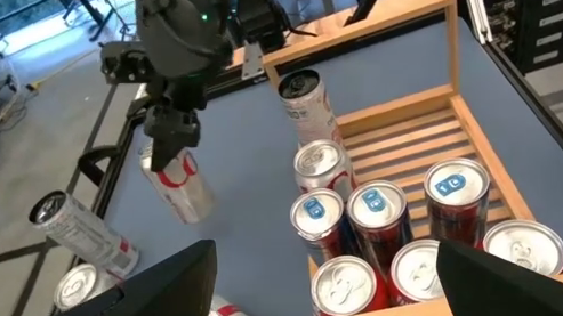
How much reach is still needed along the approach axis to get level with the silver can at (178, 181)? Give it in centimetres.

The fingertips would come level with the silver can at (178, 181) after a forward move of 35.8 centimetres.

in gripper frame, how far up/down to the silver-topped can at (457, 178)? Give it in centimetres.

In the end effector's frame, the vertical correction needed to align with the silver-topped can at (457, 178) is 4.3 centimetres down.

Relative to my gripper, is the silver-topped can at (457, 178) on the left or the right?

To center on the silver-topped can at (457, 178), the arm must translate right.

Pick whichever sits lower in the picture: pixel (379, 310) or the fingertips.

In the picture, pixel (379, 310) appears lower than the fingertips.

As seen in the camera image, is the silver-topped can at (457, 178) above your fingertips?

Yes.

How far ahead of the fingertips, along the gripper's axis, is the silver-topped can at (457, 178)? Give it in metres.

The forward offset of the silver-topped can at (457, 178) from the gripper's fingertips along the gripper's axis is 0.208 metres.

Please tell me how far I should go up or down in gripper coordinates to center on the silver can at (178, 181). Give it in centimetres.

The gripper's vertical error to the silver can at (178, 181), expressed in its own frame, is 9.6 centimetres down.

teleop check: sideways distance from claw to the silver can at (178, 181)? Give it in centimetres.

The TCP must translate sideways to align with the silver can at (178, 181), by 15.9 centimetres to the left.

